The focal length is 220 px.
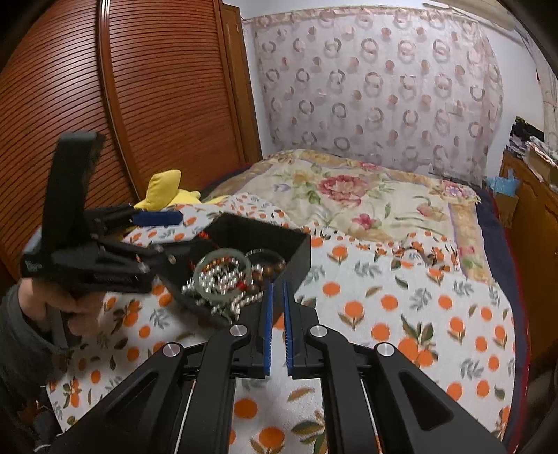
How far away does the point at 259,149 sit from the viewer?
2139 millimetres

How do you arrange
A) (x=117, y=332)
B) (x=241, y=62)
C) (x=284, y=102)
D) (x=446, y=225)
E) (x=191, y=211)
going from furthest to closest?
(x=284, y=102) > (x=241, y=62) > (x=446, y=225) > (x=191, y=211) > (x=117, y=332)

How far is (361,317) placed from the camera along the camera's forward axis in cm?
20.1

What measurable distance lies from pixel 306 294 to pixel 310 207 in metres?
0.676

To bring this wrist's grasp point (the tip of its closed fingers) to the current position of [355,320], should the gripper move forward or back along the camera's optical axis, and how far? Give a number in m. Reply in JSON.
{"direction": "forward", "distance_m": 0.071}

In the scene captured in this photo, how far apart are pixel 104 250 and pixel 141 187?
0.826 m

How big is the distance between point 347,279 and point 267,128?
2.230m

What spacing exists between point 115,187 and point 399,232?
113.4 centimetres

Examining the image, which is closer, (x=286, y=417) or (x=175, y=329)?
(x=286, y=417)

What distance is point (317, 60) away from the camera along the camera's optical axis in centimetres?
141.1

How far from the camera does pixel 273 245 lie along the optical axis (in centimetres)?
26.4

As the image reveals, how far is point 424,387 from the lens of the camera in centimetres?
4.4

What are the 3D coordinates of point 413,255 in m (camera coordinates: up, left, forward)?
(-0.052, -0.353, 0.477)

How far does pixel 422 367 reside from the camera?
0.141 metres

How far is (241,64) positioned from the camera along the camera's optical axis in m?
1.486

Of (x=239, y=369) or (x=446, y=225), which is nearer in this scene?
(x=239, y=369)

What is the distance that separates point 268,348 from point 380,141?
2.007 metres

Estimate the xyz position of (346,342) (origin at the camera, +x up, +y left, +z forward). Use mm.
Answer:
(-40, -26, 71)

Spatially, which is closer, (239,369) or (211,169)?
(239,369)

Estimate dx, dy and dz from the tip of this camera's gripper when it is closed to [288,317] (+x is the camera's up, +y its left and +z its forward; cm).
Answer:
(0.0, -0.4, -3.7)

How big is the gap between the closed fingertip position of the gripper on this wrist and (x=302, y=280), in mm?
121

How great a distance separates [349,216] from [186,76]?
1008mm

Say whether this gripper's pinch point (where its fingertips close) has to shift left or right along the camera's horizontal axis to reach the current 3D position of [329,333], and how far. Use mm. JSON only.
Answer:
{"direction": "right", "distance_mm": 19}

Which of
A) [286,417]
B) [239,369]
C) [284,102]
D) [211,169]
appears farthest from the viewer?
[284,102]

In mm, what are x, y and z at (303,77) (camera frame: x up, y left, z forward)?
(1458, -235, 1581)

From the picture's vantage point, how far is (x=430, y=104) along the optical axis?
1.168 m

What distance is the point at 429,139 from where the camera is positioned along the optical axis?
1361 mm
